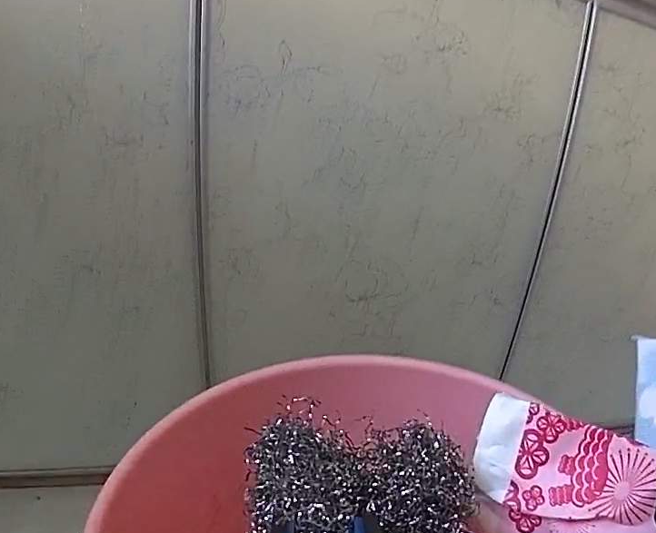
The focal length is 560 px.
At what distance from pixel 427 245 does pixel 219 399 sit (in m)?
0.43

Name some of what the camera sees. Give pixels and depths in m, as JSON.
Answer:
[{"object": "wrapper", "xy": [585, 502], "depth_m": 0.140}, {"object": "pink plastic bucket", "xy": [185, 502], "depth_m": 0.224}]

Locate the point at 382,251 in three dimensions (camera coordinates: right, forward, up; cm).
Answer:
(6.0, 62.0, 1.8)

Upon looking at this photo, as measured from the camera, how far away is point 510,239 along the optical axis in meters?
0.64

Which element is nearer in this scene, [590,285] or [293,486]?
[293,486]

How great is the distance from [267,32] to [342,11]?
0.07 metres

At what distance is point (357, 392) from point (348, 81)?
35.3cm

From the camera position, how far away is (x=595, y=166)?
24.14 inches

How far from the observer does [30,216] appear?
516mm

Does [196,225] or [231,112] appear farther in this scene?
[196,225]

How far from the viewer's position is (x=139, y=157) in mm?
517

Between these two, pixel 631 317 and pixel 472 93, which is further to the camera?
pixel 631 317

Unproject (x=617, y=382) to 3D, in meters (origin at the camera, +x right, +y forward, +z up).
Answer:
(0.470, 0.807, -0.168)

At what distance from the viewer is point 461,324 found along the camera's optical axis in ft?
2.27

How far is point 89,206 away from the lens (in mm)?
528

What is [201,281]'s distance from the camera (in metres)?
0.59

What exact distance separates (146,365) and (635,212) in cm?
64.2

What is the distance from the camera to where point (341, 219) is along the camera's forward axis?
0.59m
